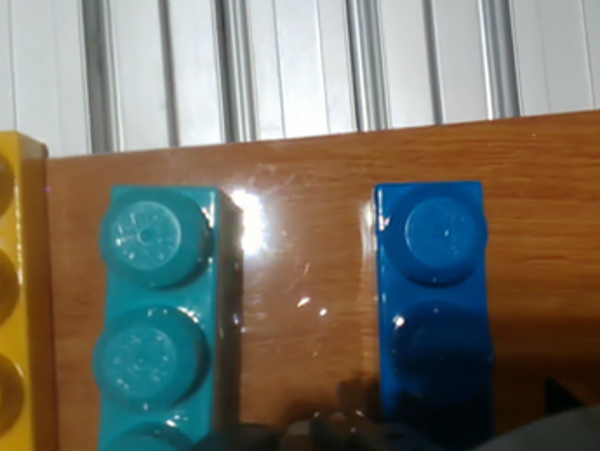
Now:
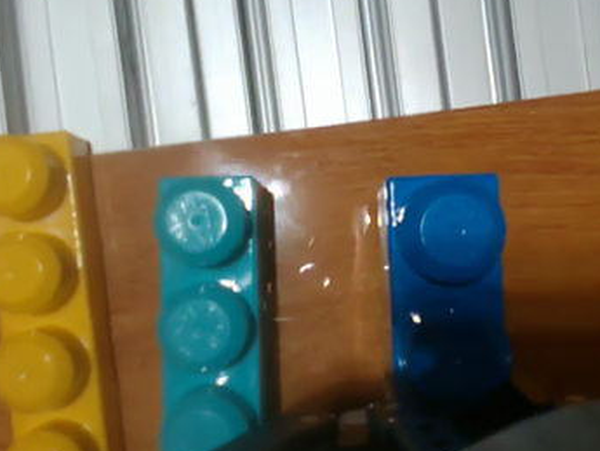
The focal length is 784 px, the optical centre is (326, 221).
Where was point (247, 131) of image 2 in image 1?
[220, 140]
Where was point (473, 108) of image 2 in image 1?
[467, 124]
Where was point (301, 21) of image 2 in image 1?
[283, 24]
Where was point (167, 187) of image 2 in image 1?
[118, 196]
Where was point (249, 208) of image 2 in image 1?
[212, 223]
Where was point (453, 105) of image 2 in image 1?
[445, 120]
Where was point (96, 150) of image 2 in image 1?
[53, 154]
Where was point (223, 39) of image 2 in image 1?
[197, 39]
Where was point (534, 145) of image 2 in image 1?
[533, 167]
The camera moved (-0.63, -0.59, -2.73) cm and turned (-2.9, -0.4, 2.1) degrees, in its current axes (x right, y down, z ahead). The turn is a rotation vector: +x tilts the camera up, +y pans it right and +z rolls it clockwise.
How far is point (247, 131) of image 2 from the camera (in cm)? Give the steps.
In image 1: (220, 140)
Lens distortion: small
Corrected for the turn = (220, 140) rotated by (2.9, 0.4, -2.1) degrees = (221, 104)
Disparity in y = 104 - 131 = -27 px
Pixels from centre = 104 - 221 = -117 px
Depth = (focal length · move down - pixels from centre · move ahead) / disparity = (784 · (-0.59) - (-117) · (-2.73)) / (-27) = (-462.56 - 319.41) / (-27) = -781.97 / (-27) = 29.0 cm
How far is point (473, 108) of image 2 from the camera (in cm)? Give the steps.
In image 1: (467, 124)
Lens distortion: small
Corrected for the turn = (467, 124) rotated by (2.9, 0.4, -2.1) degrees = (469, 78)
Disparity in y = 78 - 108 = -30 px
Pixels from centre = 78 - 221 = -143 px
Depth = (focal length · move down - pixels from centre · move ahead) / disparity = (784 · (-0.59) - (-143) · (-2.73)) / (-30) = (-462.56 - 390.39) / (-30) = -852.95 / (-30) = 28.4 cm
